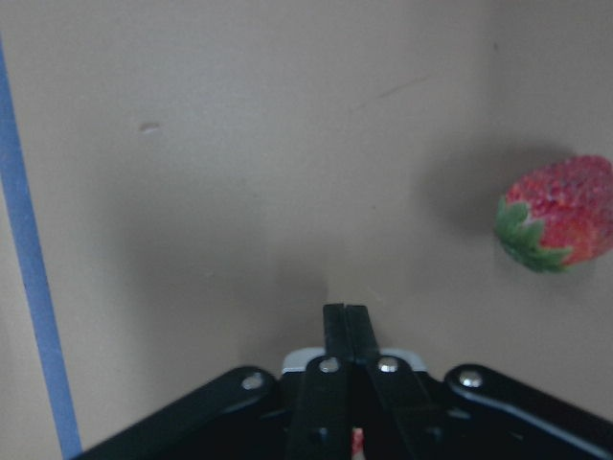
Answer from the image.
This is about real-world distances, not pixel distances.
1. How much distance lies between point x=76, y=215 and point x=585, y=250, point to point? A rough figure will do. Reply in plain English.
The distance is about 162 mm.
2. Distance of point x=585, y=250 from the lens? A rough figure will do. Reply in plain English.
Estimated at 123 mm.
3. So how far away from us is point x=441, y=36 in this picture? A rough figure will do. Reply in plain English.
Roughly 133 mm from the viewpoint.
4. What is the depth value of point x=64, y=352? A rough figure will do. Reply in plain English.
176 mm.
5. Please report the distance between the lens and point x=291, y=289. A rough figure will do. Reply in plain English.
About 162 mm.
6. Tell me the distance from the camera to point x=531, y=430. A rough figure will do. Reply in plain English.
I'd estimate 94 mm.
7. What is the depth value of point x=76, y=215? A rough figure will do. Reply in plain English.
Roughly 157 mm from the viewpoint.
